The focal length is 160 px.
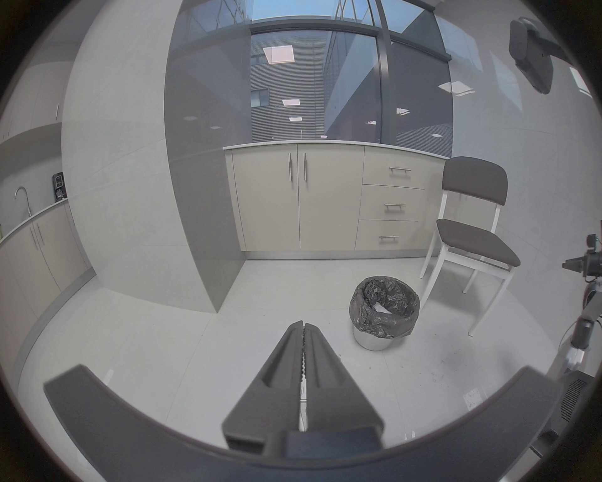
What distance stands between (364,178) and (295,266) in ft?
2.370

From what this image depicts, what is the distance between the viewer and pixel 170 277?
636 millimetres

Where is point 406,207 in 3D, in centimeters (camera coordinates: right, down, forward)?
(69.6, -22.0, 93.1)

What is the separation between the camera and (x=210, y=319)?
70.5cm

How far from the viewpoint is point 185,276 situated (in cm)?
62.6

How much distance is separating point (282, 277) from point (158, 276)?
71.4 centimetres

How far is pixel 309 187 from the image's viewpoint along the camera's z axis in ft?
2.969

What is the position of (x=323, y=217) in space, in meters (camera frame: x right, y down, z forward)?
(0.143, -0.149, 0.985)

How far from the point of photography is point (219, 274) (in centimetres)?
79.8

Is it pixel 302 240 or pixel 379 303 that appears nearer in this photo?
pixel 379 303

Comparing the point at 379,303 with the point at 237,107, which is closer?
the point at 379,303

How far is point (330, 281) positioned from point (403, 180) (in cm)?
77.6

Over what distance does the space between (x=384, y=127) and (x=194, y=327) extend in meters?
1.976

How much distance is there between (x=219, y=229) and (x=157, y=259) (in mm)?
341

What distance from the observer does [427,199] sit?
89.4 centimetres

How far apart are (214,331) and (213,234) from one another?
470mm

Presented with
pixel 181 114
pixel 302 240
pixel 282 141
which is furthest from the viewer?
pixel 302 240

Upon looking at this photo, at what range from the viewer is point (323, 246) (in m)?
1.080

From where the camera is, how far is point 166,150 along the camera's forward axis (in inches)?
15.64

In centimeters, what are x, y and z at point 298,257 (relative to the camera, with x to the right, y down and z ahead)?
(-0.9, 11.4, 118.6)

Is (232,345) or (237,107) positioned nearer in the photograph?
(232,345)

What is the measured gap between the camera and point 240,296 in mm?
863

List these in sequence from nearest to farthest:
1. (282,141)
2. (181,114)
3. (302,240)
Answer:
(181,114)
(282,141)
(302,240)
